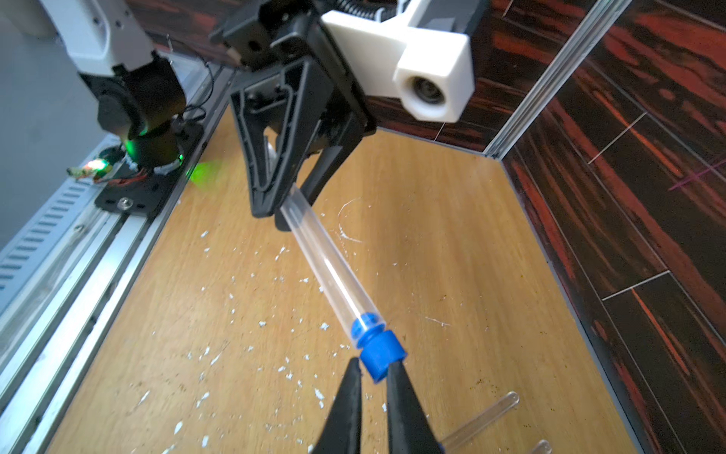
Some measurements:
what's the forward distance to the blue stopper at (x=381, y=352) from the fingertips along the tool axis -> About 0.6 cm along the axis.
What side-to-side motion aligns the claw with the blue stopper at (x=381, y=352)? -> Just about 0.5 cm right.
